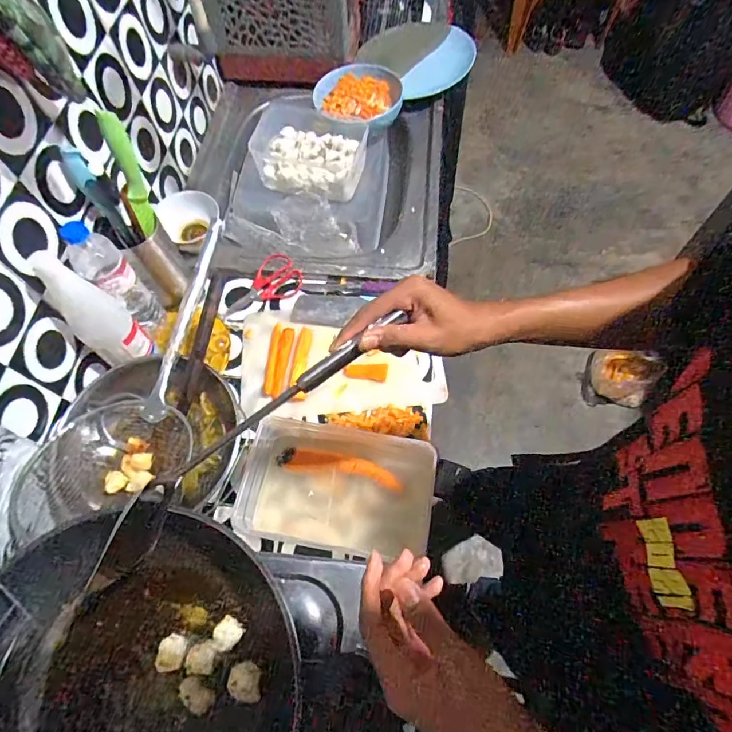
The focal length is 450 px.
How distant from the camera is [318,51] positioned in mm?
1013

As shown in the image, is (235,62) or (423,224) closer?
(423,224)

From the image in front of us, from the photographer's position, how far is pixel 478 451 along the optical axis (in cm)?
154.5

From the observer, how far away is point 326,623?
47.0 cm

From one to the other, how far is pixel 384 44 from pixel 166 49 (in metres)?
0.552

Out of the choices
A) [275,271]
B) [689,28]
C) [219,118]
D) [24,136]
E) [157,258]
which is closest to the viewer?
[24,136]

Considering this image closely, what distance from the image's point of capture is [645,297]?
1.332 feet

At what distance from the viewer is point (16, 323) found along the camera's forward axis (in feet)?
1.816

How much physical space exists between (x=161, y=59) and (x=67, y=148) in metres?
0.338

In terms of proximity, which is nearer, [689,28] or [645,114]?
[689,28]

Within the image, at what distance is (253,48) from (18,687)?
114.0 centimetres

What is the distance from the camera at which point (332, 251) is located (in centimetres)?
82.7

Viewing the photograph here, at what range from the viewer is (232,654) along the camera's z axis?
43.1 cm

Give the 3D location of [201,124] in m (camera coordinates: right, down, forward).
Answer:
(-0.353, -0.520, 0.973)

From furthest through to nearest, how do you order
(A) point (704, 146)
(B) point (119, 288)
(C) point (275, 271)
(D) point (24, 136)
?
(A) point (704, 146) > (C) point (275, 271) > (B) point (119, 288) > (D) point (24, 136)

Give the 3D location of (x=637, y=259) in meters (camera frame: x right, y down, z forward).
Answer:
(1.220, -0.479, 2.020)

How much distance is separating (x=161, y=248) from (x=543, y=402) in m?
1.305

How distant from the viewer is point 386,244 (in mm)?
848

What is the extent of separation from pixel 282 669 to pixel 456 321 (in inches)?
14.65

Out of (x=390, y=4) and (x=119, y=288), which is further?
(x=390, y=4)

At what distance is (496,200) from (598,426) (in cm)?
118.4

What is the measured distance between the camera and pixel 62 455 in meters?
0.614

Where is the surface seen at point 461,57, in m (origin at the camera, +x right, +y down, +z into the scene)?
(0.226, -0.729, 1.067)
